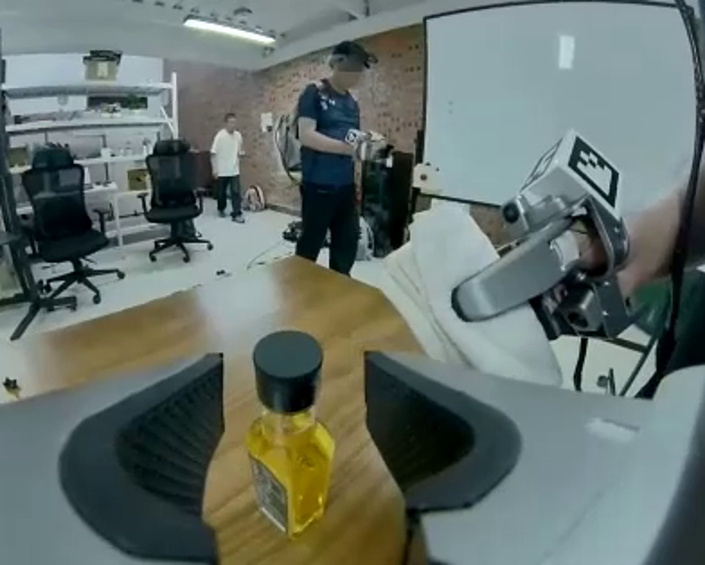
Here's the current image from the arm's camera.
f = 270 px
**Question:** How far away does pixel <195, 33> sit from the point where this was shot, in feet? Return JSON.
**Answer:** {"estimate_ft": 8}

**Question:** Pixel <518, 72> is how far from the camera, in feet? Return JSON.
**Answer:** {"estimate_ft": 3}

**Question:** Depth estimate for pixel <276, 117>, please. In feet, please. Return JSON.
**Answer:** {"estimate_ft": 12}

